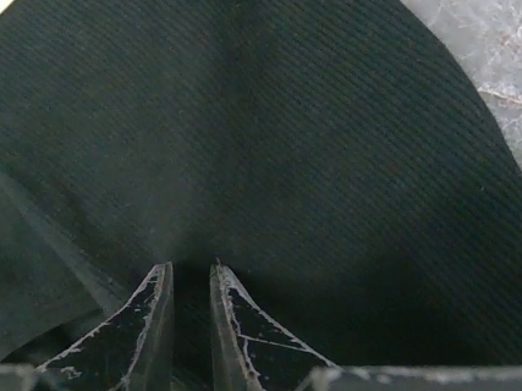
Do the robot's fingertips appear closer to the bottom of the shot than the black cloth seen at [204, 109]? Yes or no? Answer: Yes.
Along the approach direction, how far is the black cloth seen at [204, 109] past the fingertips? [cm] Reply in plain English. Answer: Estimated 3.3cm.
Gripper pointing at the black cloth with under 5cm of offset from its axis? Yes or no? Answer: yes
